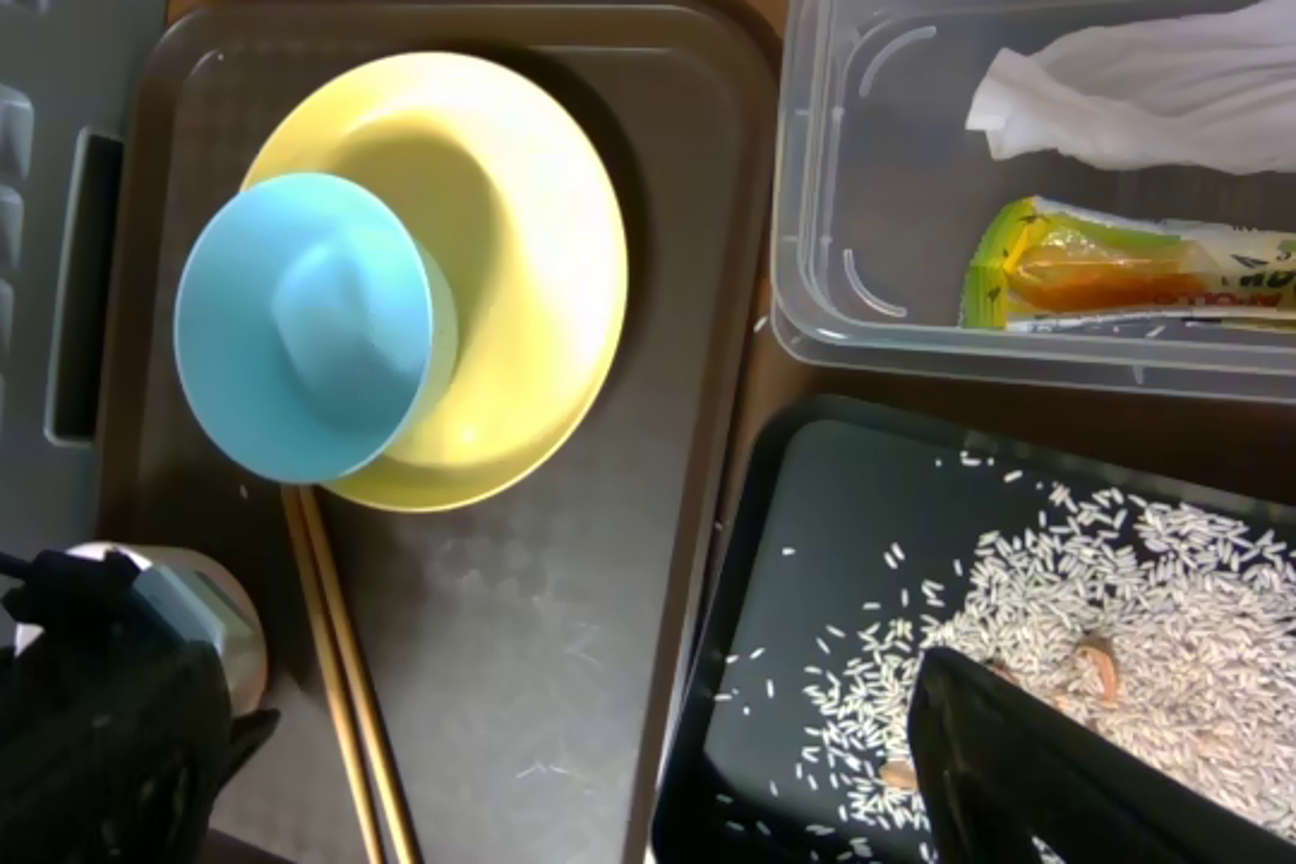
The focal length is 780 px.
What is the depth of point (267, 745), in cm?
37.2
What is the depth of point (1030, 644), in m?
0.267
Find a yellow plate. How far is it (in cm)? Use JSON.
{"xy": [517, 265], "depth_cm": 31.9}
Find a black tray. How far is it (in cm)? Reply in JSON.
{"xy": [807, 553], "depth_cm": 29.1}
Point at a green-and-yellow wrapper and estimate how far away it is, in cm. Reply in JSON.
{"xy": [1143, 265], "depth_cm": 23.4}
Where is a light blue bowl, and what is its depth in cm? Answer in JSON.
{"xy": [310, 325], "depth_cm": 34.8}
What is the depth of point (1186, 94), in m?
0.233
